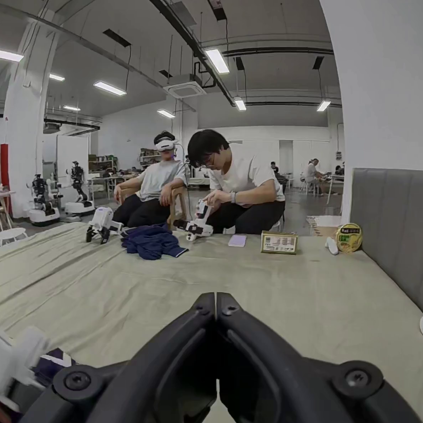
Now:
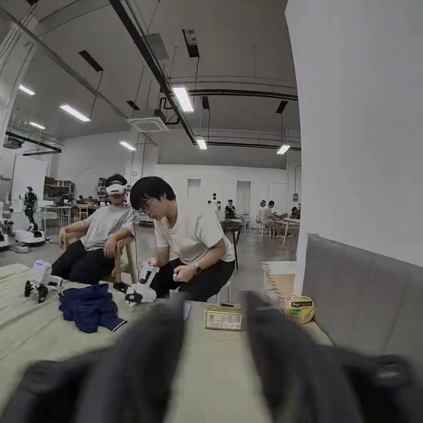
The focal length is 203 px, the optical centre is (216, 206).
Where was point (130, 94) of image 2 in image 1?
[162, 64]
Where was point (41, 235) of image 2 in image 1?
[91, 204]
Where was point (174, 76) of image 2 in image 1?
[204, 41]
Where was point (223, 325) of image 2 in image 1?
[278, 248]
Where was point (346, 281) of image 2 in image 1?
[389, 201]
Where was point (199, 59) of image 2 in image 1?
[227, 21]
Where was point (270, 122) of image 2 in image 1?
[307, 78]
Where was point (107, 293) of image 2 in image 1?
[168, 230]
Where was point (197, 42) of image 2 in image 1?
[222, 5]
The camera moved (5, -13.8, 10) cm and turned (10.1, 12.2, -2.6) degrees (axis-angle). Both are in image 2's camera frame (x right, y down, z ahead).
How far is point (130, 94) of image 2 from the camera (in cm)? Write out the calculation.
Match in image 1: (162, 64)
Lens distortion: too large to triangulate
Depth ≈ 675.4 cm
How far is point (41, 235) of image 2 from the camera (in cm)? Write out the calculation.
Match in image 1: (91, 204)
Lens distortion: too large to triangulate
Depth ≈ 302.3 cm
